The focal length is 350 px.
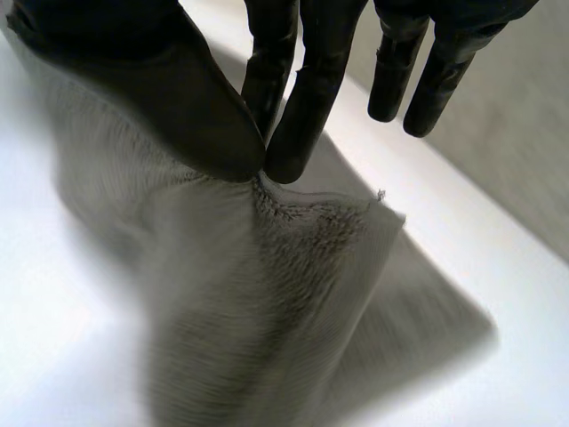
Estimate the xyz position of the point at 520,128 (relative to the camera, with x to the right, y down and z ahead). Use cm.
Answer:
(38.4, -13.2, 55.7)

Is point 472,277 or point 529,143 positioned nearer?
point 472,277

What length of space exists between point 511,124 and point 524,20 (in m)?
0.16

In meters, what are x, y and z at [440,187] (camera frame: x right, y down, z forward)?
(0.241, -0.035, 0.529)

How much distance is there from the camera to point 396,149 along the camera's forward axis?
567 mm

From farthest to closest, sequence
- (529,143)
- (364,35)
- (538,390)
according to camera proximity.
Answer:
1. (364,35)
2. (529,143)
3. (538,390)

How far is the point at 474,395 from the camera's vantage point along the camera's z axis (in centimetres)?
25.2

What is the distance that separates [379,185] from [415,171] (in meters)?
0.12

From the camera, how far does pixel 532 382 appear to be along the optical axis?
29.0cm

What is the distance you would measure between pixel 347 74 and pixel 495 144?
0.36 meters

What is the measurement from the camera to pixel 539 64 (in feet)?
1.75

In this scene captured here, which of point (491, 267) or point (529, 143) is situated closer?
point (491, 267)

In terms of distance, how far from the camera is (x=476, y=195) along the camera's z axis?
0.57 m

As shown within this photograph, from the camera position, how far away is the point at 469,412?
0.24 metres

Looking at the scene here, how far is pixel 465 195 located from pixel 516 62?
0.23 meters

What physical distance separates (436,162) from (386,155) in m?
0.13

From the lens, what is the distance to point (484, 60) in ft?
1.93

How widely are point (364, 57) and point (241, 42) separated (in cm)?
29.0

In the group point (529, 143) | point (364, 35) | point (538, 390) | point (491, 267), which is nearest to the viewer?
point (538, 390)

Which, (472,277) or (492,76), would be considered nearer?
(472,277)

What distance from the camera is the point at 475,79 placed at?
60.3 cm

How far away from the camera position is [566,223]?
521mm

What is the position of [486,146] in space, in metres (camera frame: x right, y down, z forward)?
(0.353, -0.110, 0.597)
